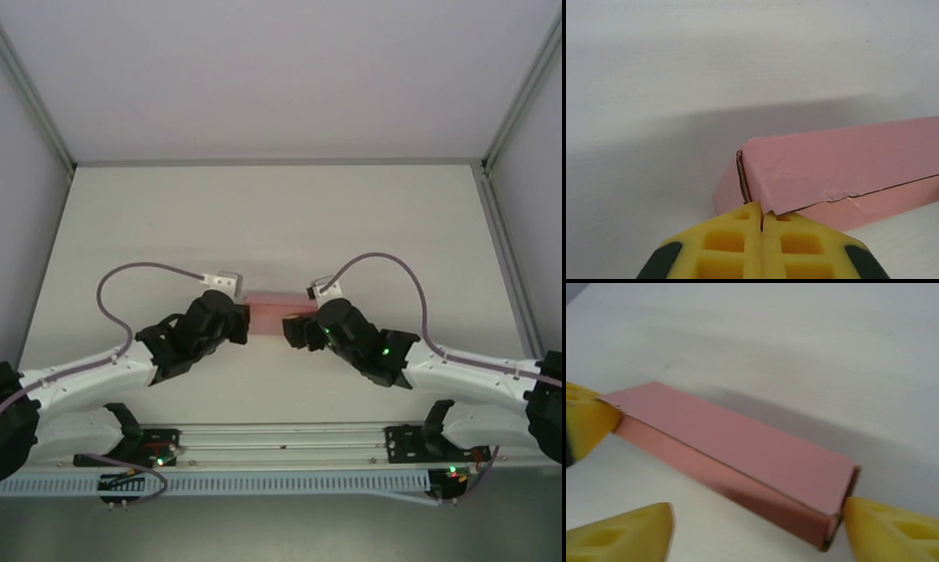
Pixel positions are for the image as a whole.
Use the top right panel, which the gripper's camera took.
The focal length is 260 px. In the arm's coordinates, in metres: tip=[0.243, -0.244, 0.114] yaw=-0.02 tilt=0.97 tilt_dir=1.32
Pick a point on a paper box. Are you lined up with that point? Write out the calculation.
Paper box: pixel (860, 156)
Going straight down, the gripper lands at: (722, 233)
Error right in the image ≈ 0.043 m
Error up in the image ≈ 0.028 m
Image right, in the arm's axes = (cos(yaw), sin(yaw)) = (cos(-0.02), sin(-0.02)) = (1.000, -0.020)
Image up, in the arm's axes = (-sin(yaw), cos(yaw)) = (0.020, 1.000)
Move = error right × image right + error up × image up = 0.043 × (1.000, -0.020) + 0.028 × (0.020, 1.000) = (0.044, 0.027) m
Target = tip + move = (0.243, -0.244) + (0.044, 0.027) = (0.287, -0.217) m
Length of the move = √(0.044² + 0.027²) = 0.052 m
Lined up (within 0.02 m)? 0.052 ≥ 0.02, so no
